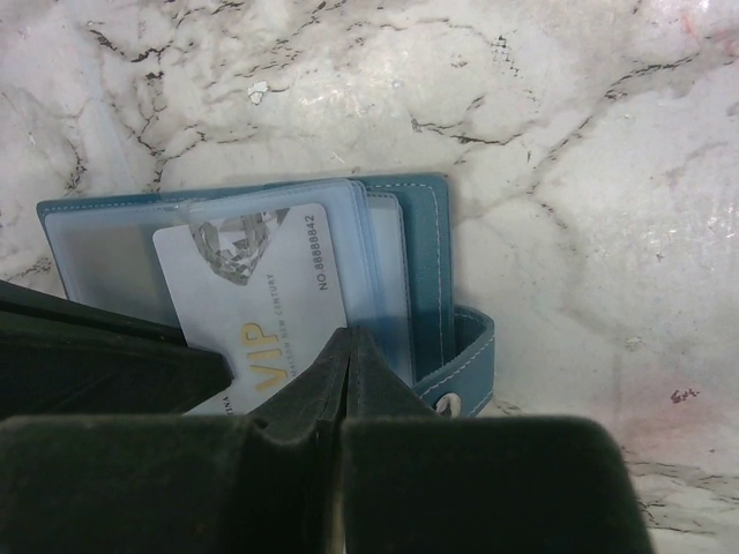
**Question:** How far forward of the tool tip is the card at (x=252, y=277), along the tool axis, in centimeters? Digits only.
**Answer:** 1.3

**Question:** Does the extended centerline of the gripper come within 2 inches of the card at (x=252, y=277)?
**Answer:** Yes.

